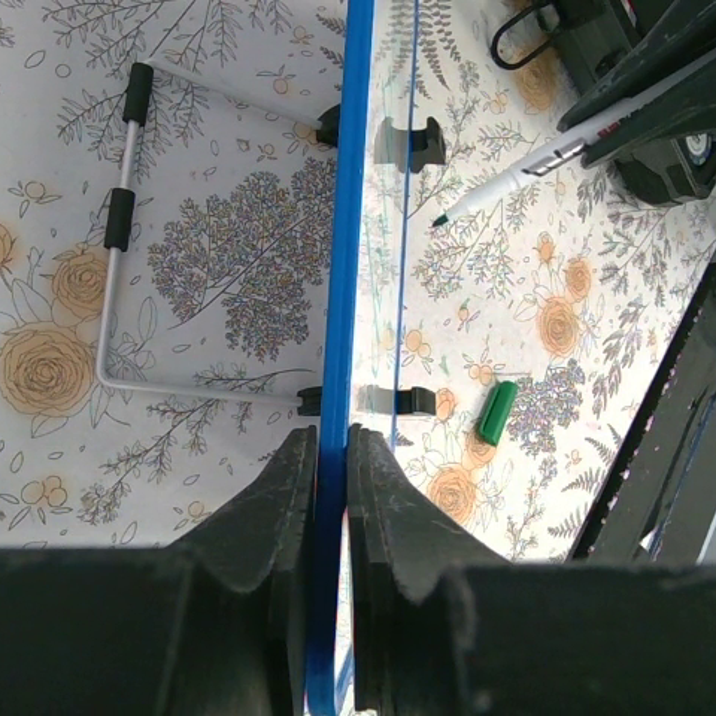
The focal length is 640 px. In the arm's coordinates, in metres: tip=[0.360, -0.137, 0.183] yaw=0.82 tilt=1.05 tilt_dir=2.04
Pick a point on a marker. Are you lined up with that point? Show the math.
Marker: pixel (561, 149)
Going straight down, the gripper lands at: (151, 431)
Offset right in the image ≈ 0.111 m
Offset up in the image ≈ 0.106 m
Image right, in the arm's axes = (cos(yaw), sin(yaw)) = (cos(0.82), sin(0.82)) = (0.682, 0.731)
Image up, in the arm's axes = (-sin(yaw), cos(yaw)) = (-0.731, 0.682)
Move = offset right × image right + offset up × image up = 0.111 × (0.682, 0.731) + 0.106 × (-0.731, 0.682) = (-0.002, 0.153) m
New position = tip + move = (0.360, -0.137) + (-0.002, 0.153) = (0.358, 0.016) m
Length of the move = √((-0.002)² + 0.153²) = 0.153 m
Lined up (within 0.02 m)? 0.153 ≥ 0.02, so no
